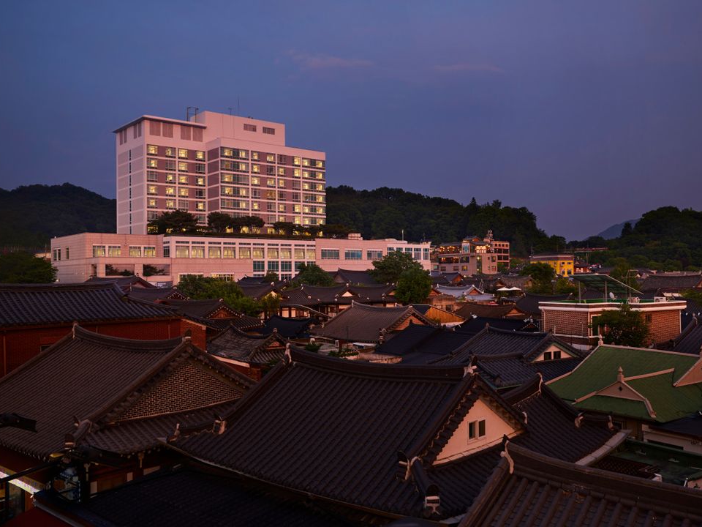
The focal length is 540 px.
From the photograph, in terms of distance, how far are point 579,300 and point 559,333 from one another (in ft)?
9.73

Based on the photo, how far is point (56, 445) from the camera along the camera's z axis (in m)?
13.7

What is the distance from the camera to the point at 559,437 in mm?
13990

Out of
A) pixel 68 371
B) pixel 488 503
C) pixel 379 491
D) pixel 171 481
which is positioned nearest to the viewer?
pixel 488 503

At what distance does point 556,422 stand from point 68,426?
521 inches

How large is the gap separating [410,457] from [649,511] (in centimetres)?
411

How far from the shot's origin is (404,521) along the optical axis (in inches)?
134

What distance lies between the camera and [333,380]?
13189 millimetres

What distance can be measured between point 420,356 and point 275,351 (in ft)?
29.2

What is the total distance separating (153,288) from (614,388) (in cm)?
5614

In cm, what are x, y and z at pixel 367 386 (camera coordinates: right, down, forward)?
(39, 287, 1261)

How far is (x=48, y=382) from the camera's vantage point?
17.7 m

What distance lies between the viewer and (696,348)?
26502mm

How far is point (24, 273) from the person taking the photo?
7835 cm

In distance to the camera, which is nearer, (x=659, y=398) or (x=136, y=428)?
(x=136, y=428)

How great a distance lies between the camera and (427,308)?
5757 cm

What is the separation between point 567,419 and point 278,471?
866 centimetres

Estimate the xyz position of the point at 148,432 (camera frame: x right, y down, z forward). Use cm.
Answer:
(-535, 447, 1436)

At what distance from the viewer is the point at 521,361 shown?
81.5 feet

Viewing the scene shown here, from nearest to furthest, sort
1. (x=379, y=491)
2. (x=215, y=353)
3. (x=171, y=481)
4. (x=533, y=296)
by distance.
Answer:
(x=379, y=491)
(x=171, y=481)
(x=215, y=353)
(x=533, y=296)

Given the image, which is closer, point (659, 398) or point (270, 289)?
point (659, 398)

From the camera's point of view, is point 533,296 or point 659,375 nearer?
point 659,375

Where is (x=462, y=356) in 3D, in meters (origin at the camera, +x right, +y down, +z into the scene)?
(5.66, 4.74, 27.19)
